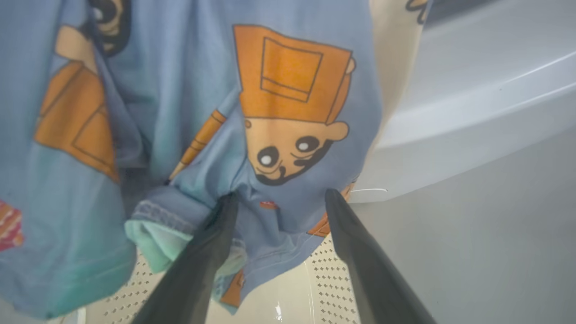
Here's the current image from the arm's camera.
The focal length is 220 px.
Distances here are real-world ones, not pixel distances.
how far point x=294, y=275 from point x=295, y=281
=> Around 0.3 in.
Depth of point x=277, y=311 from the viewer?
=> Around 12.2 in.
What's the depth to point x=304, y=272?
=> Around 13.0 in.
